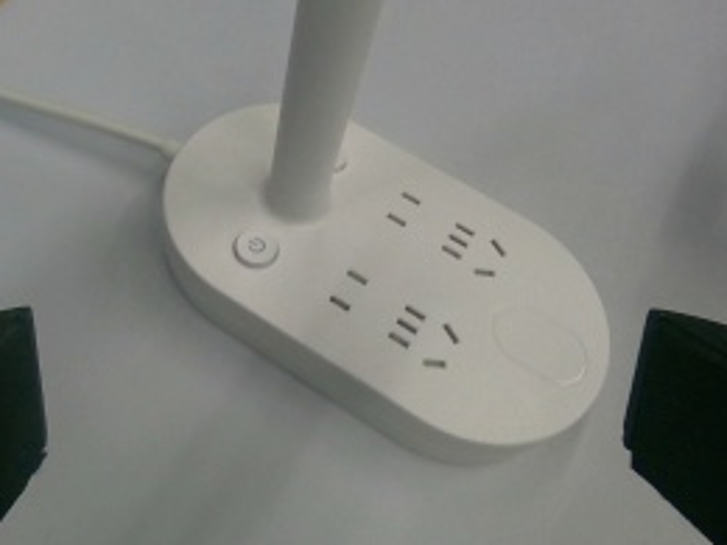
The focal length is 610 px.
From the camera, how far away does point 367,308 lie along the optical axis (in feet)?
0.71

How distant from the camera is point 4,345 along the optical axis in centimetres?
7.1

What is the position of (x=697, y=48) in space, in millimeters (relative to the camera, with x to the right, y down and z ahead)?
(191, -129, 384)

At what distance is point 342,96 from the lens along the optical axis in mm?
177

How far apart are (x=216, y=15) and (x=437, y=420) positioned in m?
0.24

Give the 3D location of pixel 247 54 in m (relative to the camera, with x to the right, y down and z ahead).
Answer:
(-0.060, -0.112, 0.308)

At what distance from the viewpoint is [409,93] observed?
1.041ft

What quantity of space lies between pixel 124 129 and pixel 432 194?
0.432ft

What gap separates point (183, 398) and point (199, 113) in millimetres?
140

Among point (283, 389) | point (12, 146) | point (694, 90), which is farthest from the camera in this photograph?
point (694, 90)

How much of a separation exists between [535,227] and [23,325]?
210 millimetres

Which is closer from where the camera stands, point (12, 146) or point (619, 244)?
point (12, 146)

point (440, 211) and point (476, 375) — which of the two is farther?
point (440, 211)

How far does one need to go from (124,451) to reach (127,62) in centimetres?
19.0

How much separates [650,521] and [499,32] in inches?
10.12

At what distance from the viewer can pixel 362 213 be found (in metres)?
0.24

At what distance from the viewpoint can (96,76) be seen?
279mm

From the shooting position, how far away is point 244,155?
23.8 centimetres

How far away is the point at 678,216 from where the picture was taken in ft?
1.04

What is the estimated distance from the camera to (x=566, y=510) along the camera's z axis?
0.23 m

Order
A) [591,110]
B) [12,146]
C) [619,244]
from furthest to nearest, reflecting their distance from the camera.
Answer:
[591,110] → [619,244] → [12,146]

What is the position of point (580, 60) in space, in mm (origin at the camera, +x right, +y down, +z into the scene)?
(118, -117, 358)

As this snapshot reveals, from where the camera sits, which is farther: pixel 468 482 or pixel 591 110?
pixel 591 110
